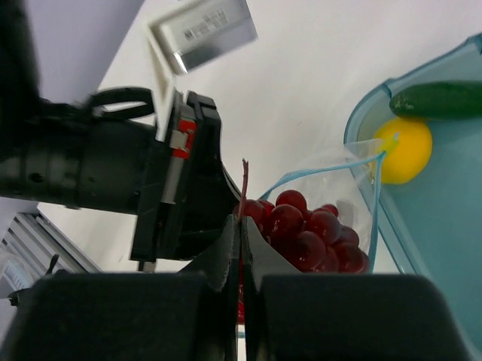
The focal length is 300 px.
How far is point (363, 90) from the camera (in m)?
0.42
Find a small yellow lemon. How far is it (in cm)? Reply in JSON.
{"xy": [404, 148], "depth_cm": 33.4}
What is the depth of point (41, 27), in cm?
56.2
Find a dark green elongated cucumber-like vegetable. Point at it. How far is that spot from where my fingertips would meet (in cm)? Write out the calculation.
Where the fingertips would meet: pixel (240, 222), depth ≈ 14.9 cm
Dark green elongated cucumber-like vegetable: pixel (440, 98), depth ≈ 31.3 cm
Forward = object depth - fingertip depth = 31.3 - 14.9 = 16.4 cm
Right of the fingertips ≈ 21.3 cm
Down from the fingertips ≈ -11.1 cm
Total distance = √(forward² + right² + down²) = √(16.4² + 21.3² + (-11.1)²) = 29.1 cm
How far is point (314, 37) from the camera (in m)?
0.47
